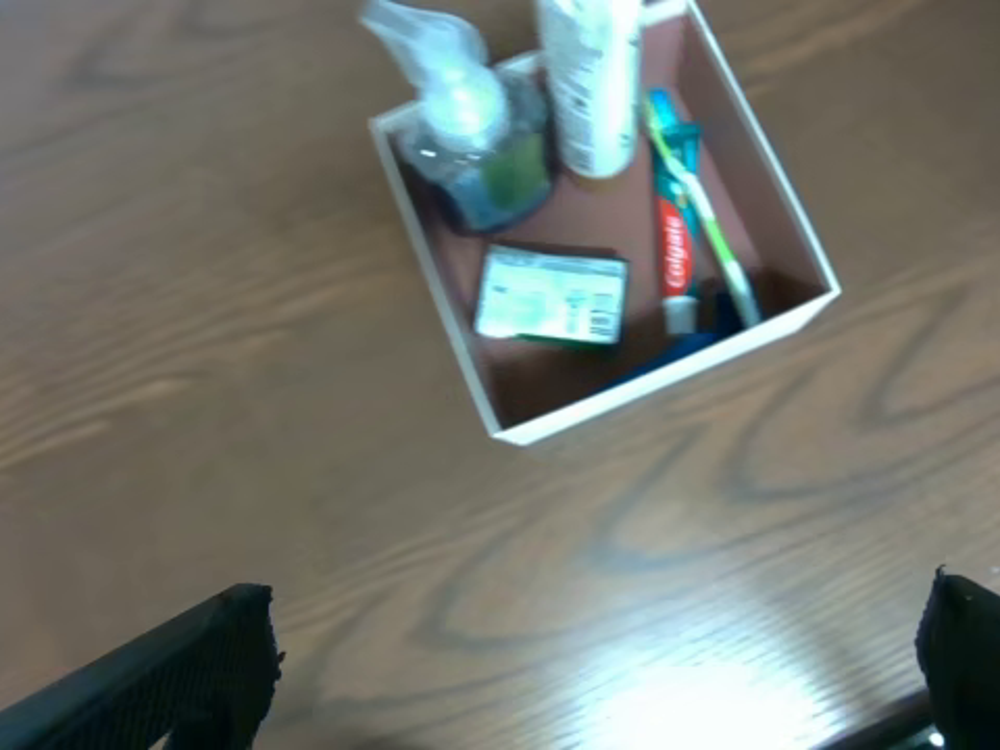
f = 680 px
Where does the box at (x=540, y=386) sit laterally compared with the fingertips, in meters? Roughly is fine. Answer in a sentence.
Centering the tool tip on the box at (x=540, y=386) calls for a sideways translation of 0.03 m left.
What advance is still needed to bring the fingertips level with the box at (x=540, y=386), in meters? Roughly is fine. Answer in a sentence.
Looking down the gripper's axis, the fingertips are behind the box at (x=540, y=386) by 0.31 m.
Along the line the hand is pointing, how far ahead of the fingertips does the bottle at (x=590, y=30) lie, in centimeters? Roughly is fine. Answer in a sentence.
Looking down the gripper's axis, the fingertips are behind the bottle at (x=590, y=30) by 26 cm.
